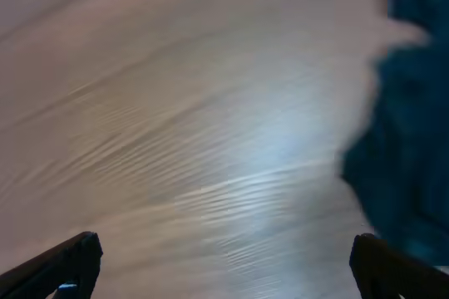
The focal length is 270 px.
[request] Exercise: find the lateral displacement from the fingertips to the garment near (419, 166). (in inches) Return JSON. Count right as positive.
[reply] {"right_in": 8.8}
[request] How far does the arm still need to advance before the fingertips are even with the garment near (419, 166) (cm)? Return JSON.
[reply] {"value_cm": 20.3}
